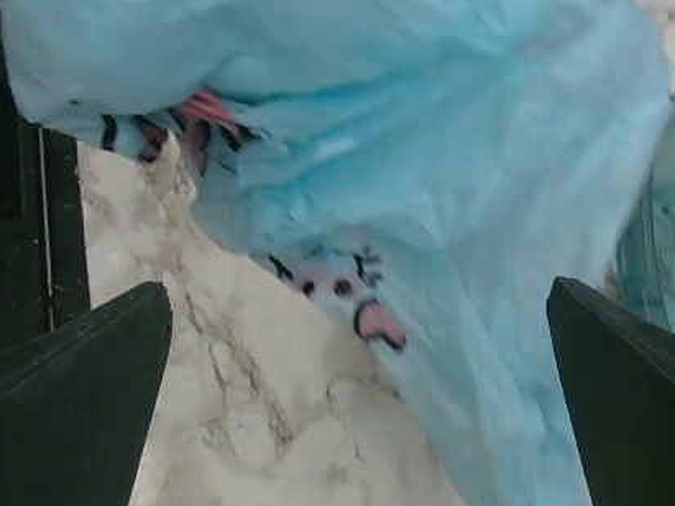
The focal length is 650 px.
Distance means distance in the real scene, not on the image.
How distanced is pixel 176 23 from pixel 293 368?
0.32 meters

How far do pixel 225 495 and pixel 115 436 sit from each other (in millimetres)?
321

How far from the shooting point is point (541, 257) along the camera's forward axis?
209 mm

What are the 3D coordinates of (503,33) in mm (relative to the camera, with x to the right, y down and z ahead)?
(57, -75, 213)

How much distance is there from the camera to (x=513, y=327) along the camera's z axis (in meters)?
0.21

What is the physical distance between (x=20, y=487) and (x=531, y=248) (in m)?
0.16

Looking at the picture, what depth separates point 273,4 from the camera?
17.0cm

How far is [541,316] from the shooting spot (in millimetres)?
210

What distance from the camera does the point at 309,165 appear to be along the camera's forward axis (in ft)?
0.68

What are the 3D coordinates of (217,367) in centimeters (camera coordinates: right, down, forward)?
(-8.1, 7.7, 45.2)

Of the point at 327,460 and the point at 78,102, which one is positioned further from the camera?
the point at 327,460

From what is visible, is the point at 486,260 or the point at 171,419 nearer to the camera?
the point at 486,260

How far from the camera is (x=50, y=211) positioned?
1.636 feet

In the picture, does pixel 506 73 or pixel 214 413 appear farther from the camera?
pixel 214 413

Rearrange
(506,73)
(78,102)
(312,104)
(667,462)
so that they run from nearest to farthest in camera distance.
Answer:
(667,462)
(78,102)
(312,104)
(506,73)

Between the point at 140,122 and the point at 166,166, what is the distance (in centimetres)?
32.3

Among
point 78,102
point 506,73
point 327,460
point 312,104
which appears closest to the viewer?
point 78,102

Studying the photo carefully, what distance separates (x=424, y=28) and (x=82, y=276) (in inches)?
14.31

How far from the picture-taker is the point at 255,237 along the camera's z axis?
21.7 cm

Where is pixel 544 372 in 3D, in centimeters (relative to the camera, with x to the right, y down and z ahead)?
(6.9, 3.9, 21.2)

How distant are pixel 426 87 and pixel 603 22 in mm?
72

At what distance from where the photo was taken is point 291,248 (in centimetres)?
22.3

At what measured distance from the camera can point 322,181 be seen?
21.2 cm
